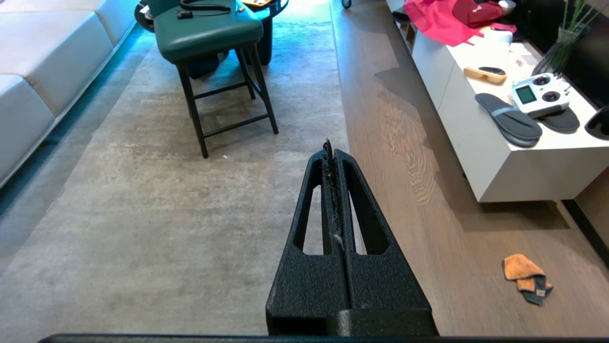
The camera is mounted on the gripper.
Prompt: What is the depth value of the cloth at [524, 274]? Roughly is fine.
Response: 4 ft.

Prompt: I want the one farther from the camera, the spot at [248, 306] or the spot at [337, 85].
a) the spot at [337, 85] b) the spot at [248, 306]
Response: a

Prompt: The spot at [159, 64] — depth?
a) 7 ft b) 3 ft c) 5 ft d) 2 ft
Response: a

